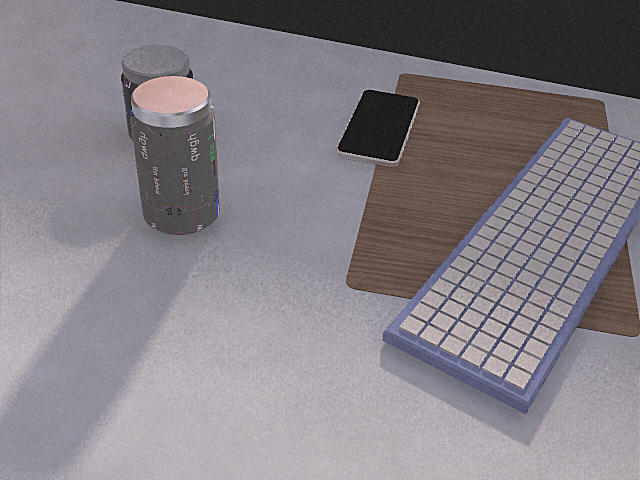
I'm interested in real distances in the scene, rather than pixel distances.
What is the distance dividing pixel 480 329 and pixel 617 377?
117 mm

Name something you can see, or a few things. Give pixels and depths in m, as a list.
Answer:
- jar (175,154): 0.680 m

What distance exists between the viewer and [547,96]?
0.987m

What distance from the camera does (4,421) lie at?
574 millimetres

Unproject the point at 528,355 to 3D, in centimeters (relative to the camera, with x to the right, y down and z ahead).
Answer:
(16.9, 9.4, 62.3)

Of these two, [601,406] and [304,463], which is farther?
[601,406]

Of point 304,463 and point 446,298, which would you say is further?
point 446,298

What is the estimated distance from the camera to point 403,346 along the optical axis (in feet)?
2.091

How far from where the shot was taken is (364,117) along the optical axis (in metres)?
0.912

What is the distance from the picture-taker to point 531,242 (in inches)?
28.87

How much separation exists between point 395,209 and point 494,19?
65.1 centimetres

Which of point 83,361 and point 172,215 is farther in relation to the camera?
point 172,215

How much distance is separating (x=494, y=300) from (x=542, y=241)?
10.7 cm

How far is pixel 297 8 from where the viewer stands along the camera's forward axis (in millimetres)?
1404

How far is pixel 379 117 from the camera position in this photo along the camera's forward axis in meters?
0.913

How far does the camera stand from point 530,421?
23.44 inches

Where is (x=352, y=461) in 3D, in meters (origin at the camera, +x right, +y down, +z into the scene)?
(0.024, 0.162, 0.561)

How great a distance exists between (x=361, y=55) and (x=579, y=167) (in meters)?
0.360
